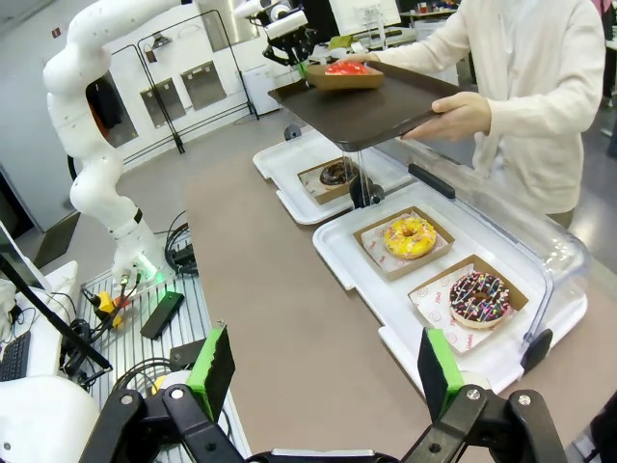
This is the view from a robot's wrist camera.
depth reading for the person at column 540, row 87 = 54 cm
measured depth of the surface at column 289, row 377 = 50 cm
straight-line distance the person at column 540, row 87 to the black serving tray at column 376, row 107 = 35 cm
range to the surface at column 539, row 251 = 32 cm
the surface at column 493, row 298 → the red-glazed donut at column 347, row 68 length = 53 cm
camera proximity the red-glazed donut at column 347, row 68 vs the black serving tray at column 376, row 107 = the black serving tray
the surface at column 493, row 298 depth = 45 cm
